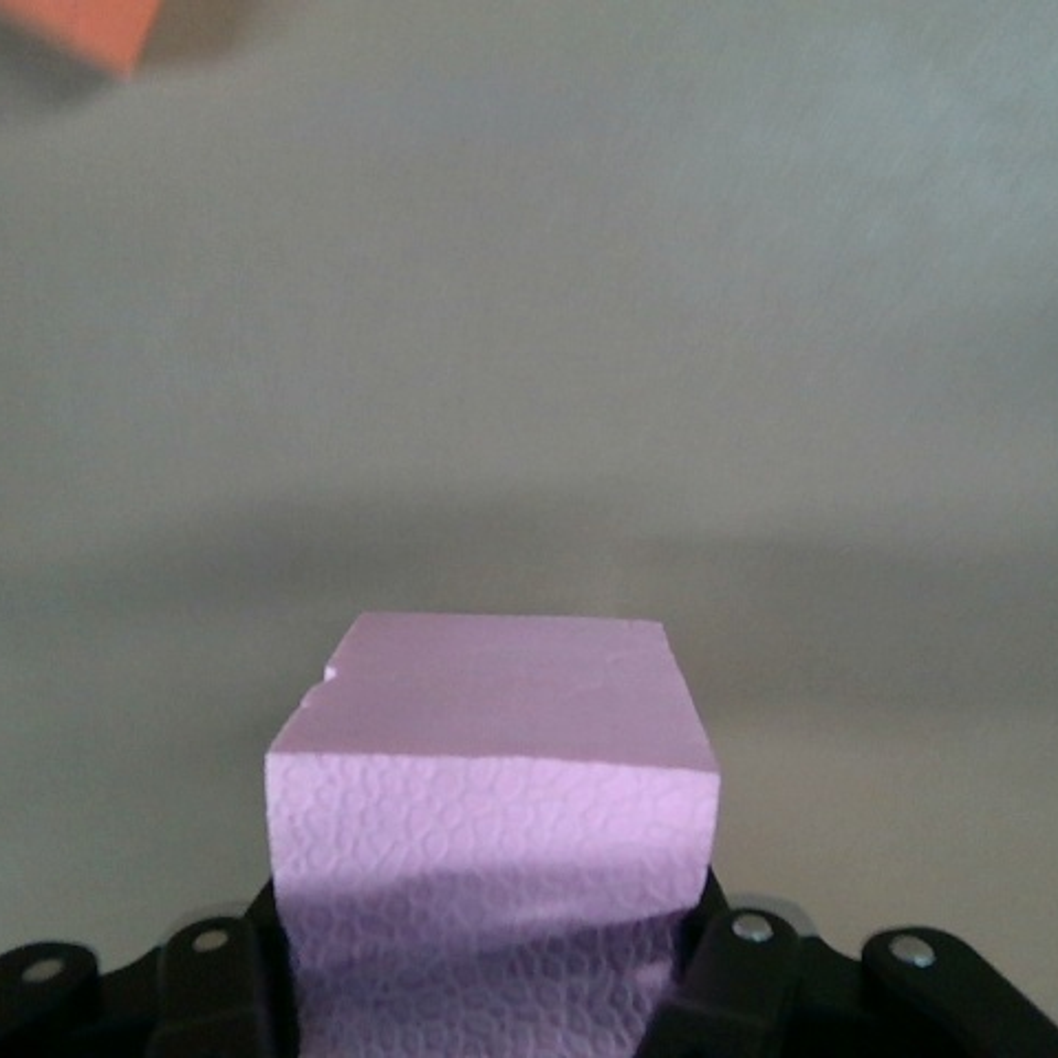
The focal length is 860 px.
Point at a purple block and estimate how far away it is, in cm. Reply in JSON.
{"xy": [492, 787], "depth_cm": 11.1}
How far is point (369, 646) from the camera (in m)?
0.152
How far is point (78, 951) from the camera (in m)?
0.109
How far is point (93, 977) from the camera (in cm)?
10.7
